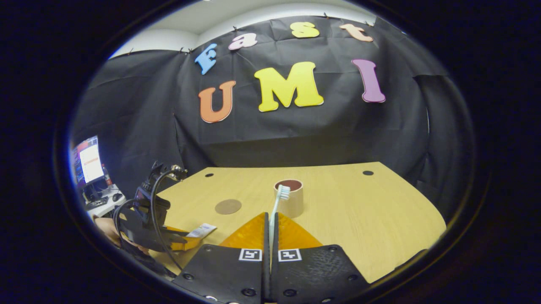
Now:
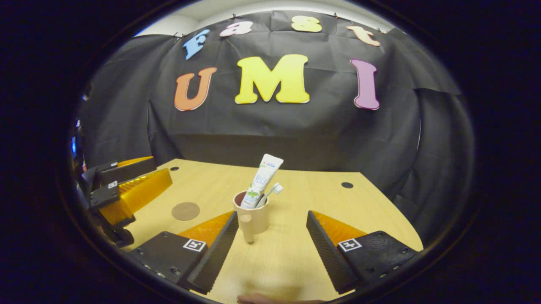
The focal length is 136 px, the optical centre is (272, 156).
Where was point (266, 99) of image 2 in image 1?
[286, 105]
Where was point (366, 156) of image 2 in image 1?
[382, 146]
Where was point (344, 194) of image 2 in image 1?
[367, 181]
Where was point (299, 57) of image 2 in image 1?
[307, 64]
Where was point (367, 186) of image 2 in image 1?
[387, 173]
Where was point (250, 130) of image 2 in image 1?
[277, 133]
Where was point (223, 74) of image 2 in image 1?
[242, 86]
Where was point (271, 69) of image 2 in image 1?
[285, 78]
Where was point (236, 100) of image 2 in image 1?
[260, 109]
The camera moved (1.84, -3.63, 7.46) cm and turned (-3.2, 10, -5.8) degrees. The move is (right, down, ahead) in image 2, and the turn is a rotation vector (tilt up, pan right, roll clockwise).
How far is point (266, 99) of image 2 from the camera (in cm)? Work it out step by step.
Same point in image 1: (286, 105)
Lens distortion: too large to triangulate
Depth by eye ~ 56.5 cm
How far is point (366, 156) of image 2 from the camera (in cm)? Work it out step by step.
Same point in image 1: (382, 146)
Lens distortion: too large to triangulate
Depth by eye ~ 52.8 cm
